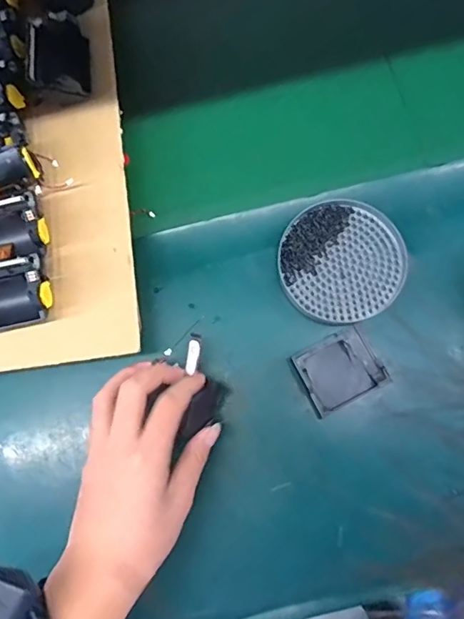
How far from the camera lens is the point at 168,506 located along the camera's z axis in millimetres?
338

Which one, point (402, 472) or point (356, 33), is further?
point (356, 33)

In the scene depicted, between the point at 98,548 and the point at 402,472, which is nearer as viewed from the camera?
the point at 98,548

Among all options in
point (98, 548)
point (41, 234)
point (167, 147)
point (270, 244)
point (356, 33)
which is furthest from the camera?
point (356, 33)

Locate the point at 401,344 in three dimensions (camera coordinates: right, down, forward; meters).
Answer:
(0.153, 0.032, 0.433)

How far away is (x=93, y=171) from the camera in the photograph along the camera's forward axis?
435mm

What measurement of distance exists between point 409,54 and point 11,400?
1.949 ft

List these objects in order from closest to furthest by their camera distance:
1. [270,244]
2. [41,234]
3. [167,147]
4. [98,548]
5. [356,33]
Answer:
[98,548] → [41,234] → [270,244] → [167,147] → [356,33]

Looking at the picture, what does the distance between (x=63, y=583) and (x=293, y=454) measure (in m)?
0.20

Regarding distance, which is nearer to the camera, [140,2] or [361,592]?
[361,592]

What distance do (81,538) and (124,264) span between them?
21.5cm

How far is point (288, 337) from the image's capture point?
44.2 cm

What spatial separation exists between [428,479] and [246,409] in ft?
0.55

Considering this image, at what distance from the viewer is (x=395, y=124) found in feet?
1.68

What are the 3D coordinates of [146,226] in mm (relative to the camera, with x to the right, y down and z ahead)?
(-84, -82, 475)

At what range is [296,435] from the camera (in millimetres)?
427

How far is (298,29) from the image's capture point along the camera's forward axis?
62.1 centimetres

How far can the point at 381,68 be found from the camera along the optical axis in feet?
1.65

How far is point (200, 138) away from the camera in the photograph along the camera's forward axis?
498 millimetres

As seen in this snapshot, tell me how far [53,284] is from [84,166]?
11.3cm

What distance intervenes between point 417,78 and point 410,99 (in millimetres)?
25

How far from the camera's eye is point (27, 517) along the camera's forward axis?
0.44 m

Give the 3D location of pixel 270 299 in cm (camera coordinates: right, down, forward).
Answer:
(3.6, -0.9, 45.0)
